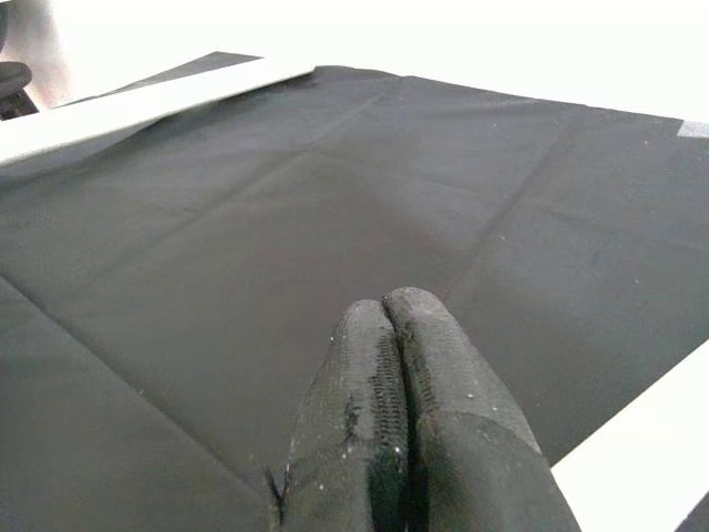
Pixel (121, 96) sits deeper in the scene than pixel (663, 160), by 83 mm.
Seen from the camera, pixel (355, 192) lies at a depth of 393 mm.
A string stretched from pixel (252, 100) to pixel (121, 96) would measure 156 mm.
